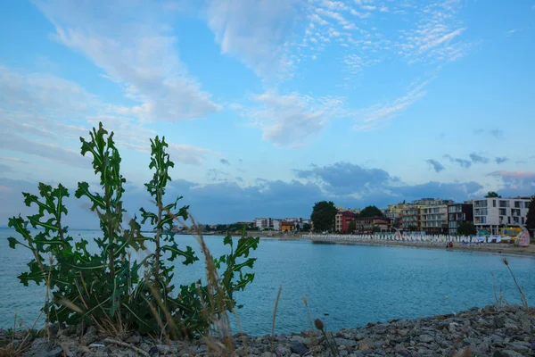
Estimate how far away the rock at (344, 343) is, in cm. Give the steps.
Edges: (335, 340), (356, 344)
True size ≈ 32.4 cm
Size in the image = √((356 − 335)² + (344 − 340)²) = 21 px
Focal length ≈ 410 px
Depth = focal length × true size / size in the image = 410 × 32.4 / 21 = 632.6 cm
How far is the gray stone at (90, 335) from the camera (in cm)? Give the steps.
Edges: (95, 328), (84, 345)
True size ≈ 24.6 cm
Size in the image = √((95 − 84)² + (345 − 328)²) = 20 px
Depth = focal length × true size / size in the image = 410 × 24.6 / 20 = 504.3 cm
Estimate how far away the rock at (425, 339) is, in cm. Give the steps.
Edges: (418, 338), (433, 339)
True size ≈ 25.0 cm
Size in the image = √((433 − 418)² + (339 − 338)²) = 15 px
Depth = focal length × true size / size in the image = 410 × 25.0 / 15 = 683.3 cm
